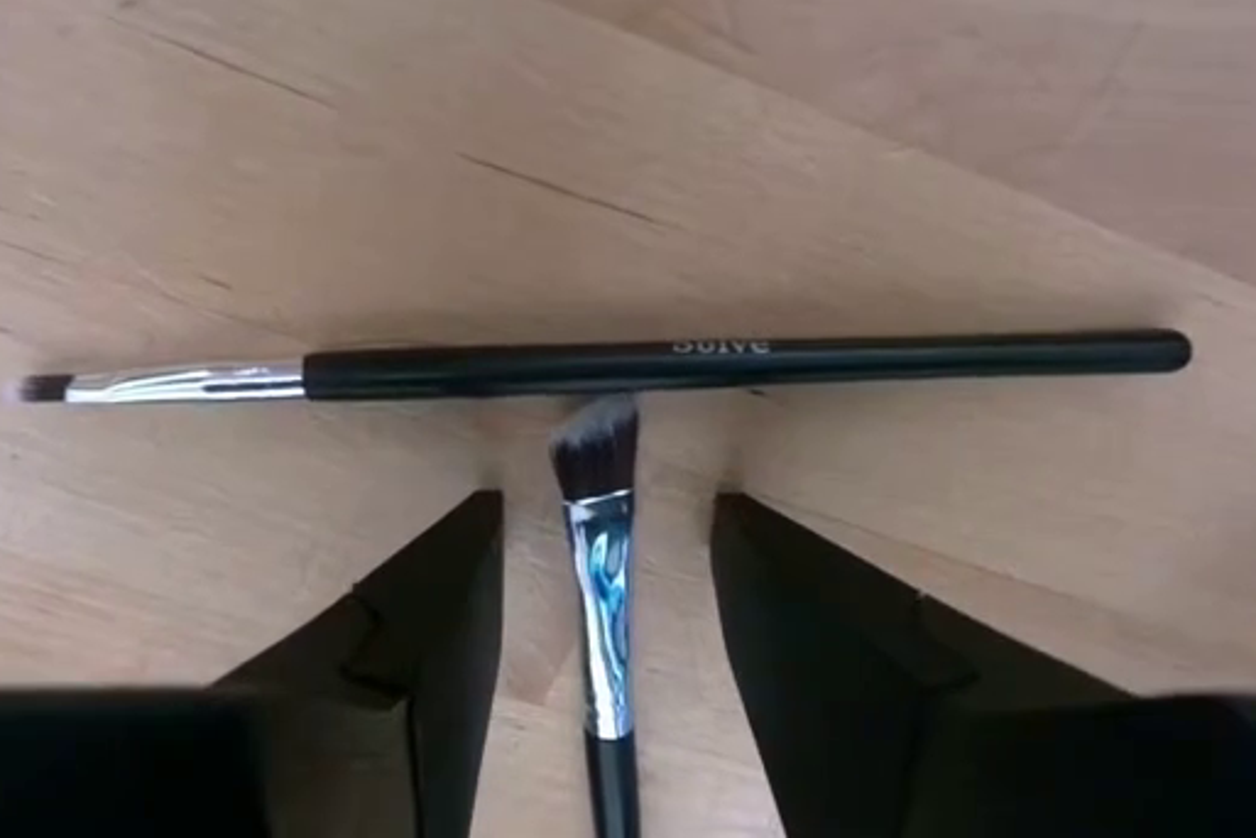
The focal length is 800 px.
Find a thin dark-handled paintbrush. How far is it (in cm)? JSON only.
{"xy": [598, 437], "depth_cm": 10.2}
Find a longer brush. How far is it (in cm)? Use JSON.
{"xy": [493, 371], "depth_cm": 9.8}
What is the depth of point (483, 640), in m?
0.087
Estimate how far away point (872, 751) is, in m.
0.066
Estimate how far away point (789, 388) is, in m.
0.100
